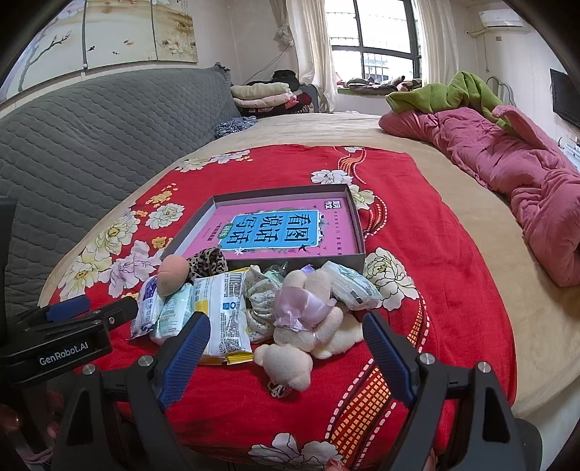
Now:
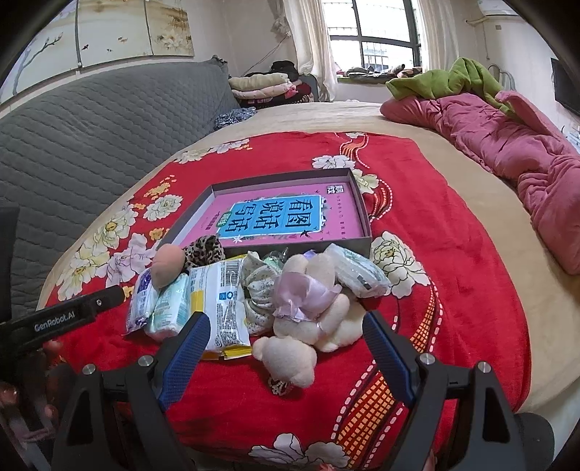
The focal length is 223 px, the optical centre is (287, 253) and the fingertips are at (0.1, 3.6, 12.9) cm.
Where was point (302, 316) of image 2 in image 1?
[300, 326]
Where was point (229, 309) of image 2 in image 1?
[232, 318]
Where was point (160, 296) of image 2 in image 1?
[165, 304]
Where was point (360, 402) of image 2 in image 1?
[352, 405]
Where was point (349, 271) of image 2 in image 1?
[344, 286]
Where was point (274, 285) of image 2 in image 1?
[275, 297]
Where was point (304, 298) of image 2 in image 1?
[302, 311]
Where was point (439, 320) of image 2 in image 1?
[426, 332]
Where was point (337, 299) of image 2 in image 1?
[332, 311]
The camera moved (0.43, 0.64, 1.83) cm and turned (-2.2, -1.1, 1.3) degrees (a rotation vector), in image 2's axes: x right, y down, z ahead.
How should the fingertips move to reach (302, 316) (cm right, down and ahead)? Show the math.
In image 1: (300, 326)
Lens distortion: small
With the camera's turn undone = (300, 326) rotated by (2.2, 1.1, -1.3) degrees = (306, 316)
Disparity in x = 306 − 302 = 4 px, too small to triangulate
Depth ≈ 16.4 cm
Right of the camera = (x − centre x) × depth ÷ focal length = (302 − 287) × 16.4 ÷ 223 = 1.1 cm
Down from the camera = (y − centre y) × depth ÷ focal length = (316 − 253) × 16.4 ÷ 223 = 4.6 cm
From the fingertips = (right, down, depth) − fingertips = (1.1, 4.6, 16.4) − (0.1, 3.6, 12.9) = (1.0, 1.0, 3.5) cm
Would closing now pinch that exact spot? no
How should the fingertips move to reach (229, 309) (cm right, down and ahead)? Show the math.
In image 1: (232, 318)
Lens distortion: small
With the camera's turn undone = (232, 318) rotated by (2.2, 1.1, -1.3) degrees = (238, 310)
Disparity in x = 238 − 229 = 9 px, too small to triangulate
Depth ≈ 20.4 cm
Right of the camera ≈ -5.6 cm
Down from the camera ≈ 5.4 cm
From the fingertips = (right, down, depth) − fingertips = (-5.6, 5.4, 20.4) − (0.1, 3.6, 12.9) = (-5.7, 1.8, 7.5) cm
Would closing now pinch that exact spot? no
